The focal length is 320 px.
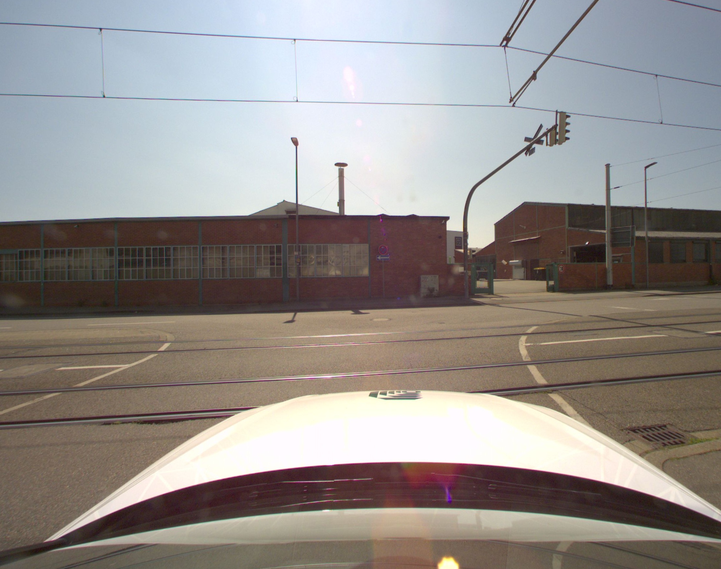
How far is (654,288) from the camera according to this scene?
830 inches

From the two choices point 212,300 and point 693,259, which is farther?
point 693,259

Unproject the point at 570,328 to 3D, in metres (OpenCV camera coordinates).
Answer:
(5.40, 1.12, 7.69)

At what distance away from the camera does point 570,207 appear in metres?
28.0

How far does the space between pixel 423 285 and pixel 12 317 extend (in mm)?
21738

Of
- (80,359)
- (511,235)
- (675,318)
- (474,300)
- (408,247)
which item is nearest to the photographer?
(80,359)

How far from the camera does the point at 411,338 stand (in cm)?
717

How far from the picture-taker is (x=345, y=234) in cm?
1953

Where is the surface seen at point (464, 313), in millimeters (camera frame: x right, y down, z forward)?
(4078, 1106, 11982)

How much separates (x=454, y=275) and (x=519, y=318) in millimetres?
10218

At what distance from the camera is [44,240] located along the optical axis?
2143 cm

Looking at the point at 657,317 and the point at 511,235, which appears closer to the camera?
the point at 657,317

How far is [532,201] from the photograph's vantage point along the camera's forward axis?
33.5m

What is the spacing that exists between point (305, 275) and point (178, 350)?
12494mm

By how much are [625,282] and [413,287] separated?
16646 mm

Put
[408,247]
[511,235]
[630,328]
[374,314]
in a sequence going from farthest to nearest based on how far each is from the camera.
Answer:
[511,235] > [408,247] > [374,314] > [630,328]

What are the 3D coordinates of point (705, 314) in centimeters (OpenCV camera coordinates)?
(1070, 95, 887)

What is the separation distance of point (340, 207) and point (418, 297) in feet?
24.6

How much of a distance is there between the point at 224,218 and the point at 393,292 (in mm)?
11043

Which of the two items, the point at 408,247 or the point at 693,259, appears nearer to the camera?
the point at 408,247

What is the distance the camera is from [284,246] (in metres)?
19.4

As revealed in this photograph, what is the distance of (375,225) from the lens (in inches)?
773

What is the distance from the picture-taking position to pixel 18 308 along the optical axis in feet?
70.6
